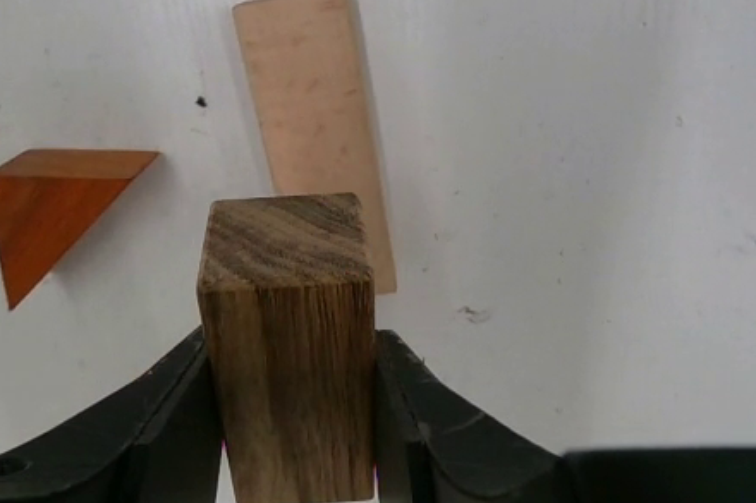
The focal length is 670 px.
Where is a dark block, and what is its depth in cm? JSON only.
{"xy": [287, 339], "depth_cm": 11.4}
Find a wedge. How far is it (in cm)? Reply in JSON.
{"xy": [57, 206], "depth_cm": 18.2}
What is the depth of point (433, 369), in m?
0.231
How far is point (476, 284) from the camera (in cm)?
21.6
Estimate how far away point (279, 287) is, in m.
0.108
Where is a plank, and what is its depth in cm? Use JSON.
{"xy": [315, 133], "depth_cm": 18.5}
